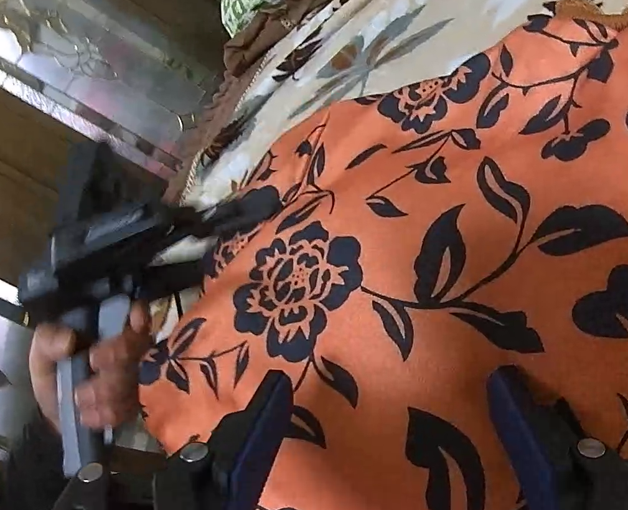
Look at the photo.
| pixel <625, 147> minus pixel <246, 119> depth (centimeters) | -39.5 |
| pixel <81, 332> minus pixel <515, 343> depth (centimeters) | 10.8 |
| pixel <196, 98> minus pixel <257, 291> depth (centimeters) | 78.8 |
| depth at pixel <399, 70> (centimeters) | 27.6 |
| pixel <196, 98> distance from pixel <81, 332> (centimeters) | 93.2 |
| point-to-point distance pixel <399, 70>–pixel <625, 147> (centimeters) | 22.3 |
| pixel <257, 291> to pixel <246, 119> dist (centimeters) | 35.8 |
